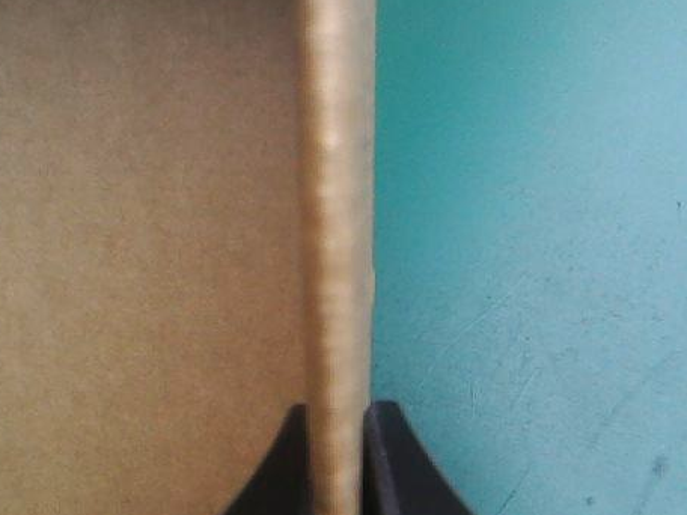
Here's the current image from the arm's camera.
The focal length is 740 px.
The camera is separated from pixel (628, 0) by 19.1 inches.
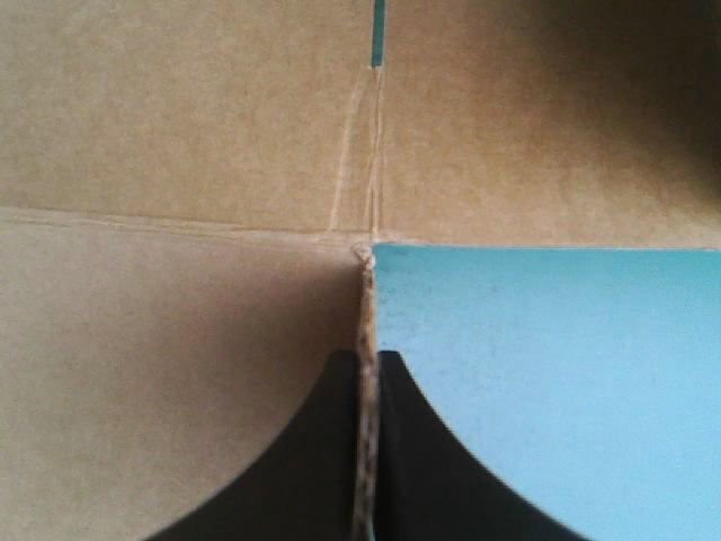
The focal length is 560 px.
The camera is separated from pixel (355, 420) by 3.7 inches.
